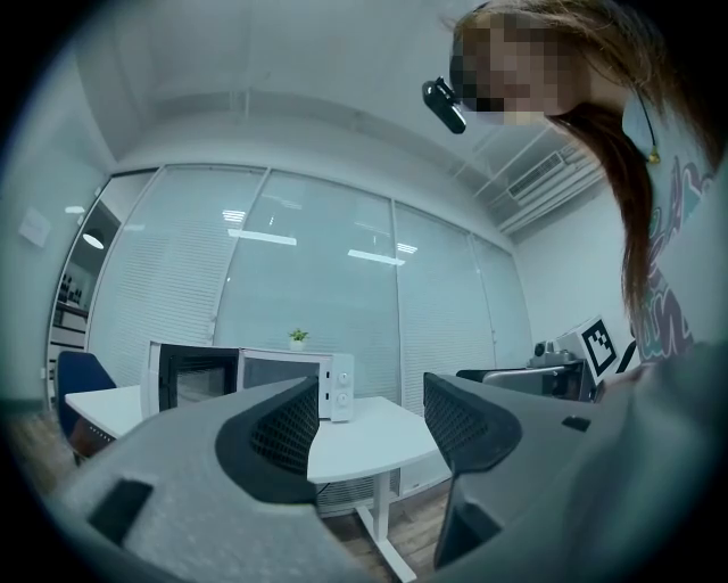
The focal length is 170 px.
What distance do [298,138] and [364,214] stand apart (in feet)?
3.727

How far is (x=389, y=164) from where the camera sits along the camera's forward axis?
5.396 feet

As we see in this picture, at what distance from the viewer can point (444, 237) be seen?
5.190 ft

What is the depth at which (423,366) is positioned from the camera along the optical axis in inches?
42.04

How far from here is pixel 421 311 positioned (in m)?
1.193

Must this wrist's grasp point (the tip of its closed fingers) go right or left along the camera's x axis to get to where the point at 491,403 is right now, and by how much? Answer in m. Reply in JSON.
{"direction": "right", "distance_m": 0.039}

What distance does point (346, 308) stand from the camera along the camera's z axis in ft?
3.292

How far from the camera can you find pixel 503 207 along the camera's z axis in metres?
2.281

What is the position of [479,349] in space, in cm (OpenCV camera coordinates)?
(96.5, 50.2, 132.1)

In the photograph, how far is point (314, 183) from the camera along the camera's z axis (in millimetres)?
1203

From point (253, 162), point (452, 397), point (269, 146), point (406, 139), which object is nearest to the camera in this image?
point (452, 397)

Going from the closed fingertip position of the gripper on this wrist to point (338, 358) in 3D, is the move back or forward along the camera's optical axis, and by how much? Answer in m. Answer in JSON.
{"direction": "forward", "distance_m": 0.469}

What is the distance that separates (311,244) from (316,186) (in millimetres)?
559

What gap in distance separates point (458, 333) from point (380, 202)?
1.286m

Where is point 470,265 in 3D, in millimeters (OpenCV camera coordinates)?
(1041, -269, 1619)

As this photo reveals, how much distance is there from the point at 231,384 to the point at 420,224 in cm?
168.1

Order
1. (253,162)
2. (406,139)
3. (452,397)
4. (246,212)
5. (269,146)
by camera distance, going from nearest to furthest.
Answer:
1. (452,397)
2. (246,212)
3. (253,162)
4. (269,146)
5. (406,139)

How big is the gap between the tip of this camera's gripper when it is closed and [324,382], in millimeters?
558

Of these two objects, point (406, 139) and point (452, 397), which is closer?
point (452, 397)

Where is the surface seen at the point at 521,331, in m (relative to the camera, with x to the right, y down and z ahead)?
(1.900, 0.501, 1.708)

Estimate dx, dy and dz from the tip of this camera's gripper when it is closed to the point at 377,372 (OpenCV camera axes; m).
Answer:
(0.036, 0.420, 0.838)

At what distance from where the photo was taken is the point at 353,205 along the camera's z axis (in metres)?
1.272

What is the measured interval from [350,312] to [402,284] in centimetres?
43.1

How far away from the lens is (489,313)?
1518mm

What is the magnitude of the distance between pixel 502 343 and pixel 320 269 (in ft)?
6.085

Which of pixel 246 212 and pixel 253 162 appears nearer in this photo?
pixel 246 212

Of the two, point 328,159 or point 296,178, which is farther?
point 328,159
